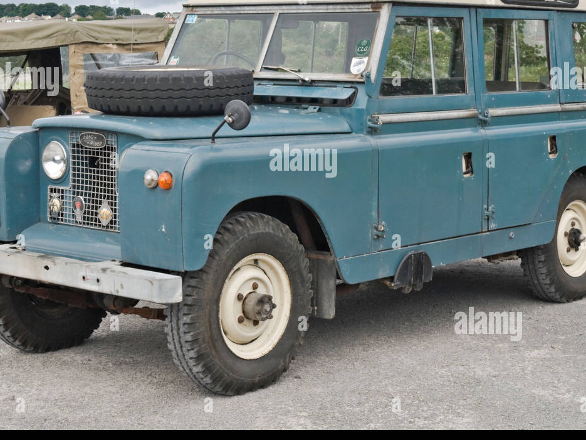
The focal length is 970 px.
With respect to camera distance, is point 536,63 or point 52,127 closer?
point 52,127

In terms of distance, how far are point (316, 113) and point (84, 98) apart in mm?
5446

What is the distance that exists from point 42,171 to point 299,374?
2.03 metres

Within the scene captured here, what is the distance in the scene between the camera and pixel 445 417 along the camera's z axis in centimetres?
528

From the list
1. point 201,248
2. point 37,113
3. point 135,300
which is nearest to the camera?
point 201,248

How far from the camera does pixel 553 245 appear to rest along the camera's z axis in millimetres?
7832

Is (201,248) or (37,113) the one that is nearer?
(201,248)

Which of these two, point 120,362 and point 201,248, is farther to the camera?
point 120,362

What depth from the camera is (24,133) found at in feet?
19.5

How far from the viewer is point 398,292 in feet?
27.5

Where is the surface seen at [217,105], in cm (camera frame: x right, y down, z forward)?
(-45, -68, 579)

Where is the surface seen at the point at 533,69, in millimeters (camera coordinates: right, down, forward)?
(1878, -1172, 7526)

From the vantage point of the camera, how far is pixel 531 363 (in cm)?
628

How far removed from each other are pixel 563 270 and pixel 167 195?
13.5 ft

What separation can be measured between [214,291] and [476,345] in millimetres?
2267

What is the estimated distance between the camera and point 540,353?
6.54 m

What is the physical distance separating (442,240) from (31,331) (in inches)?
112

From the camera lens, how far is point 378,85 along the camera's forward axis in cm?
624

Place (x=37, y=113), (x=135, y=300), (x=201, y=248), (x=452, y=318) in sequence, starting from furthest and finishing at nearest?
(x=37, y=113), (x=452, y=318), (x=135, y=300), (x=201, y=248)

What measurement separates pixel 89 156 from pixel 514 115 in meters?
3.28

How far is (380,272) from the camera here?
247 inches

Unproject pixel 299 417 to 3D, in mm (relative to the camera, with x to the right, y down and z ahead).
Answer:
(34, 1062, 5250)

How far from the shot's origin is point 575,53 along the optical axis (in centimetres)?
793
